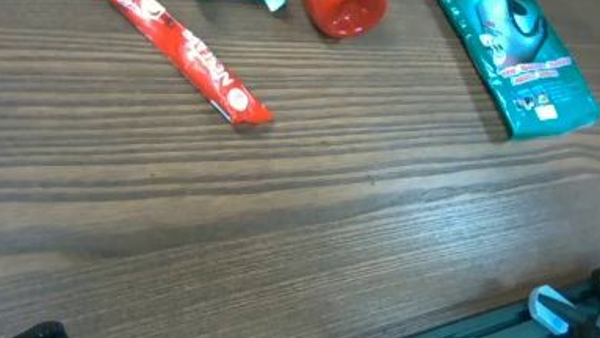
If I'm looking through this camera, how far away is the point at (434, 146)? In mm, please.
Answer: 398 millimeters
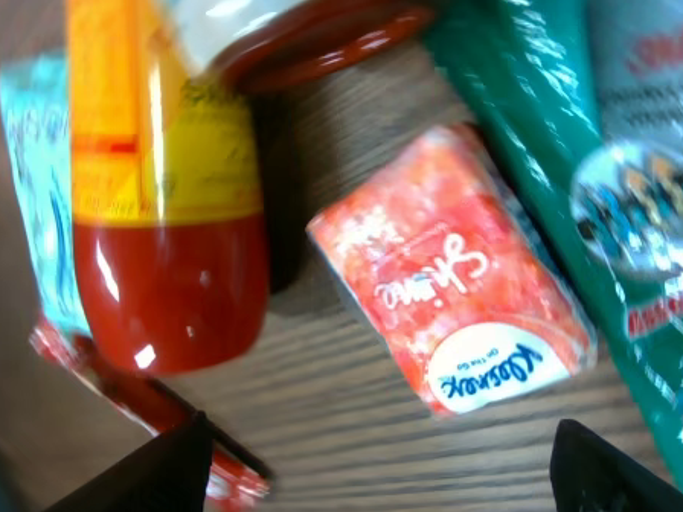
If I'm looking through this camera, how far away is the point at (340, 471)? In mm, please.
Answer: 215 millimeters
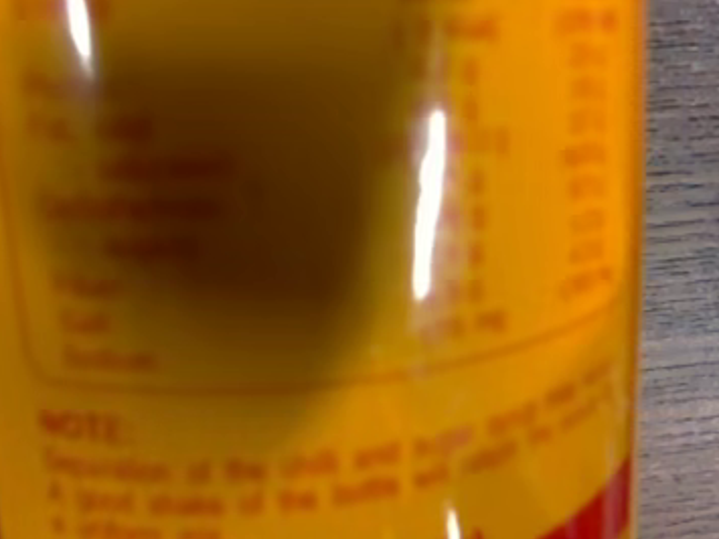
If I'm looking through this camera, how far away is the point at (659, 55)? In mm, please.
Answer: 83 millimeters
